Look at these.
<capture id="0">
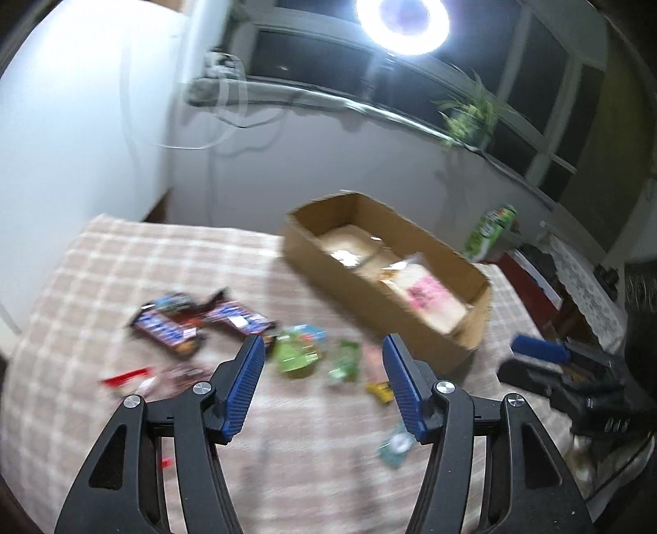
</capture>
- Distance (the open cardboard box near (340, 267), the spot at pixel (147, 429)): 0.22 metres
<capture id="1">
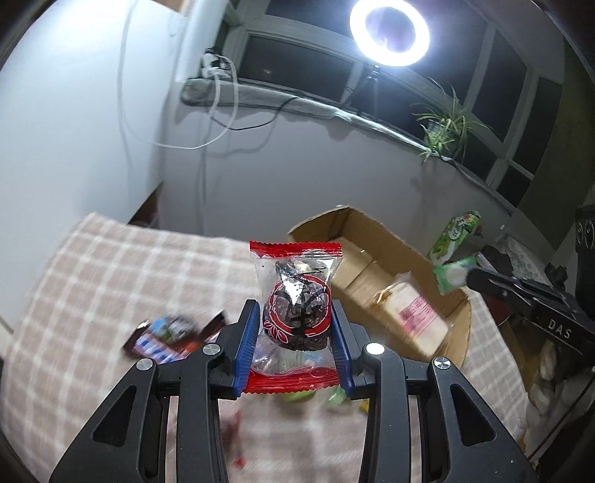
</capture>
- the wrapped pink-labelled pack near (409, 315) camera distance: 0.24 metres
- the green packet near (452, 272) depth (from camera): 0.16 metres
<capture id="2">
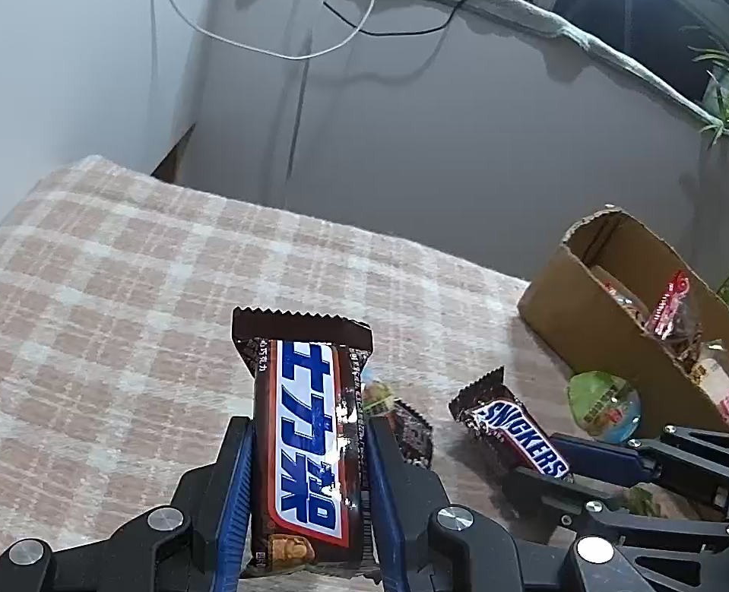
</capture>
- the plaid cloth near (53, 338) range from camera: 0.18 metres
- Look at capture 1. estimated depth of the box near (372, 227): 0.36 metres
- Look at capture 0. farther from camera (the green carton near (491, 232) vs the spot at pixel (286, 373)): the green carton near (491, 232)
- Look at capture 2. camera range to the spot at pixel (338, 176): 0.71 metres
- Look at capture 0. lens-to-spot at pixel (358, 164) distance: 0.68 metres
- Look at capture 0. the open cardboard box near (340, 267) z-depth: 0.25 metres
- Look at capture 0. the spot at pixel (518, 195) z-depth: 0.78 metres
